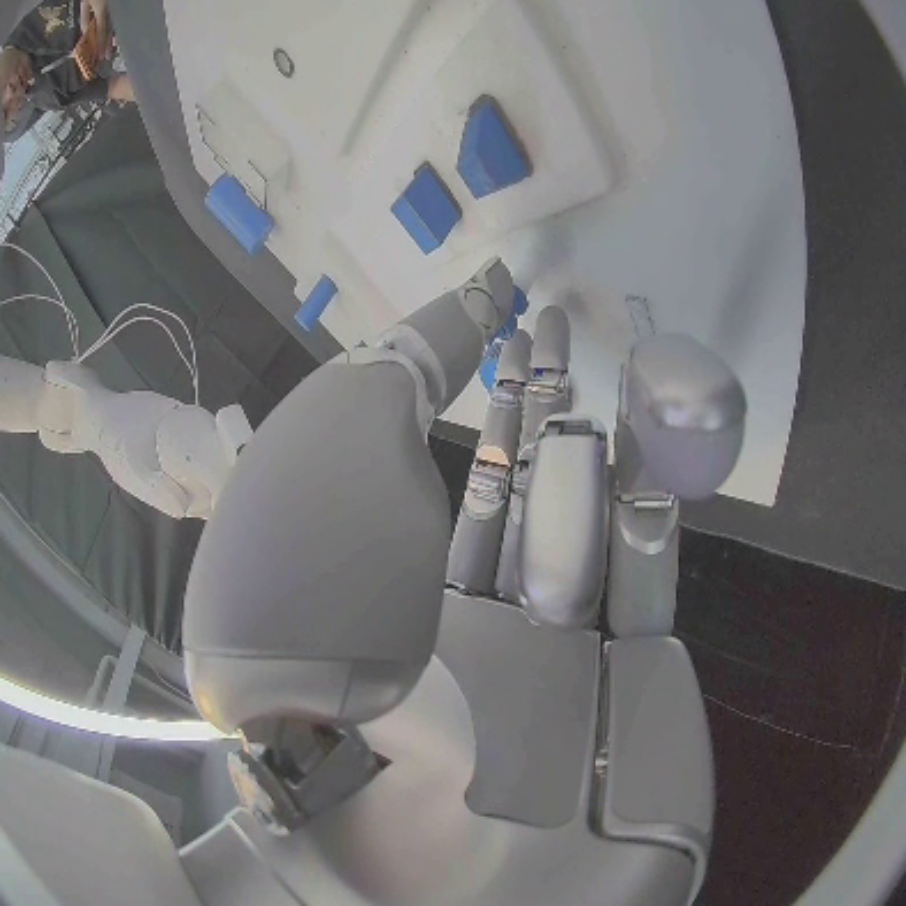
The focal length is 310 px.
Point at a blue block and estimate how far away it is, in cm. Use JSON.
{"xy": [428, 210], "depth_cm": 10.5}
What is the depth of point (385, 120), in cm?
10.4
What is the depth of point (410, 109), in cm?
9.1
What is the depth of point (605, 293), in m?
0.107
